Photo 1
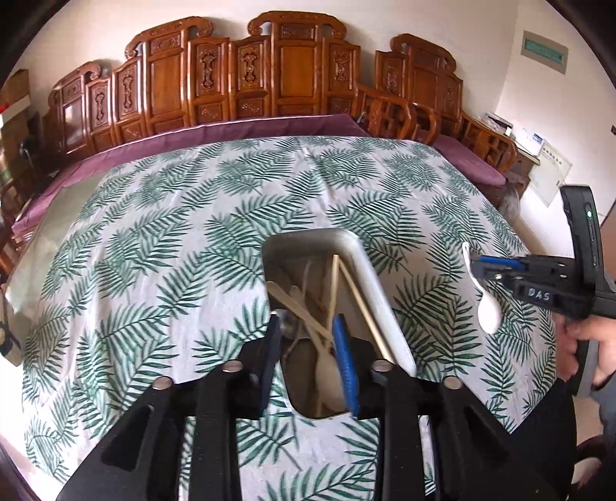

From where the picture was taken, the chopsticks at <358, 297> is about 29.3 cm away.
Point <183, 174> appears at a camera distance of 47.0 cm.
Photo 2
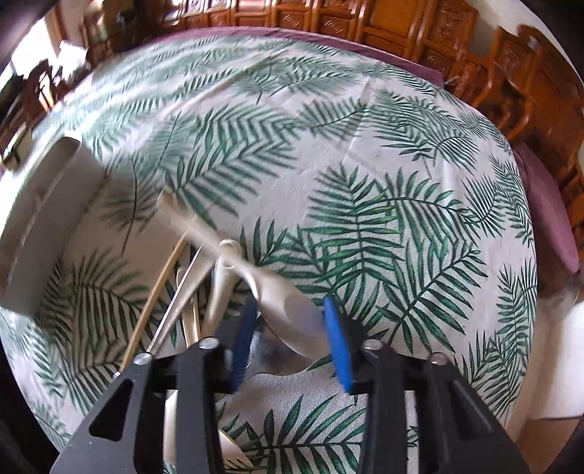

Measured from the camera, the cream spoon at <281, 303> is 11.6 cm away.
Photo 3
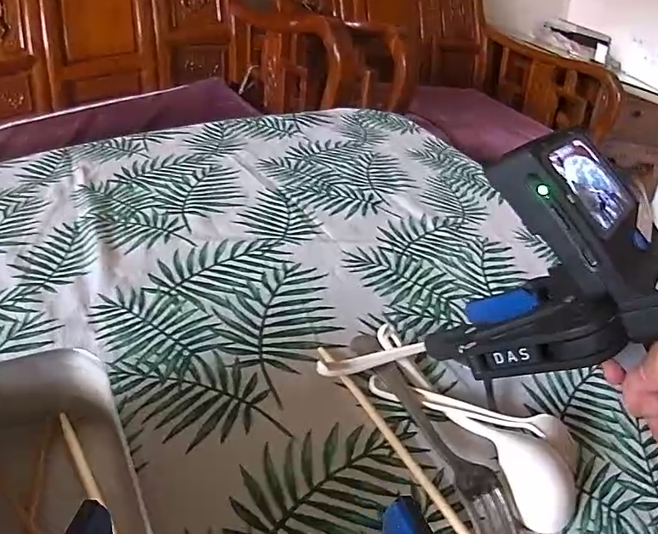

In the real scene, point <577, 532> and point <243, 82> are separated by 121.8 cm, point to point.
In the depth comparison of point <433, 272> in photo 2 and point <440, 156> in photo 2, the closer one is point <433, 272> in photo 2.
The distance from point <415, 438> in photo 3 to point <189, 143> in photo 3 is 48.2 cm.
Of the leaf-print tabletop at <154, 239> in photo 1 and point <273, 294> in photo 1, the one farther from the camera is the leaf-print tabletop at <154, 239> in photo 1.
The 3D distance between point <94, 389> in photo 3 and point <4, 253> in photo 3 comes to 23.8 cm.
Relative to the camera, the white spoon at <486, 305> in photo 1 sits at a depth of 28.2 cm.
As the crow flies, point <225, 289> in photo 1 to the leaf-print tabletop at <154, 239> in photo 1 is 17.1 cm.
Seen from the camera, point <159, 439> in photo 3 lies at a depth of 27.2 cm.
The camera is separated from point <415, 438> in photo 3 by 29.8 cm.
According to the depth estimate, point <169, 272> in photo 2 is 14.5 cm from the camera.
